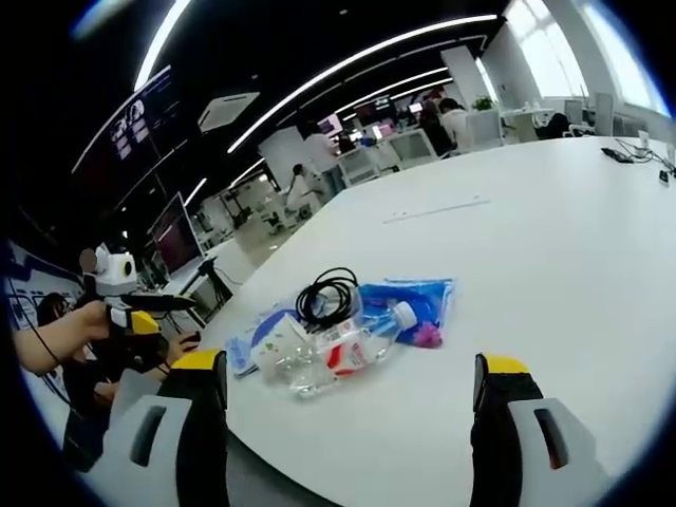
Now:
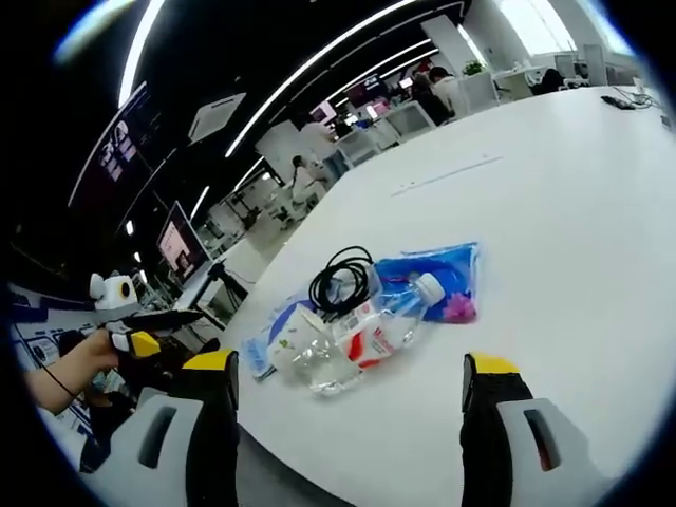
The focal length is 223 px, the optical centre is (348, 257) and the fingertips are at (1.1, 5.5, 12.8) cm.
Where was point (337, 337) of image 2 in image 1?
[319, 347]
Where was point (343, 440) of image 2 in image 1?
[316, 438]
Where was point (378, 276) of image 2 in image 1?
[361, 297]
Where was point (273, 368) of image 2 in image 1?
[255, 367]
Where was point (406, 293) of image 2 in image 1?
[383, 316]
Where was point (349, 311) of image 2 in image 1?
[332, 325]
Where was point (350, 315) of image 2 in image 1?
[332, 329]
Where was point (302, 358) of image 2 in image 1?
[286, 361]
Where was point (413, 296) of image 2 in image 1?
[389, 320]
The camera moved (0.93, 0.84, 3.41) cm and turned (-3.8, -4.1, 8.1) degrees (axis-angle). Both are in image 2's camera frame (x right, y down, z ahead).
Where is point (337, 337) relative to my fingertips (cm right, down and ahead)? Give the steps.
Same point in image 1: (319, 347)
Lens distortion: too large to triangulate
Depth ≈ 20.5 cm
Right of the camera ≈ -1.1 cm
Down from the camera ≈ 7.7 cm
From the fingertips = (right, down, depth) − fingertips = (-1.1, 7.7, 20.5) − (1.1, 5.5, 12.8) = (-2.2, 2.2, 7.7) cm
Would closing now pinch that exact spot? no
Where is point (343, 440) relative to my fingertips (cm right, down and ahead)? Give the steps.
Same point in image 1: (316, 438)
Lens distortion: too large to triangulate
Depth ≈ 16.2 cm
Right of the camera ≈ -0.5 cm
Down from the camera ≈ 17.8 cm
From the fingertips = (right, down, depth) − fingertips = (-0.5, 17.8, 16.2) − (1.1, 5.5, 12.8) = (-1.6, 12.3, 3.4) cm
Would closing now pinch that exact spot? no
